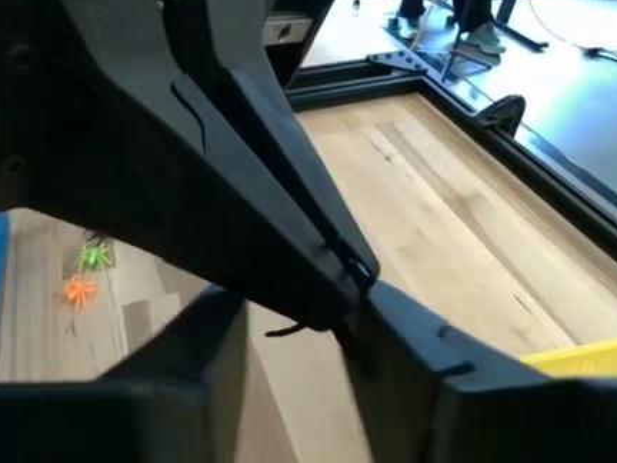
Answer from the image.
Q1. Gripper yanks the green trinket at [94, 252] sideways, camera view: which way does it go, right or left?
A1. Right.

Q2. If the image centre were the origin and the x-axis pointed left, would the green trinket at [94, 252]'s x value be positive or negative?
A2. Positive.

